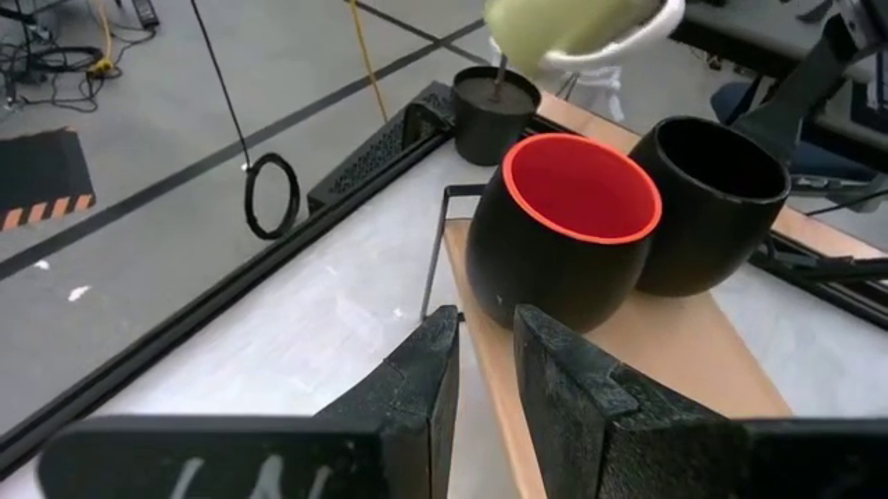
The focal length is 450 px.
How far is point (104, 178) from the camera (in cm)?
177.6
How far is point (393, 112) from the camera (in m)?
2.330
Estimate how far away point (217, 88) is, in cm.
226.6
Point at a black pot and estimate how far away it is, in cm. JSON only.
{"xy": [552, 187], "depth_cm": 27.6}
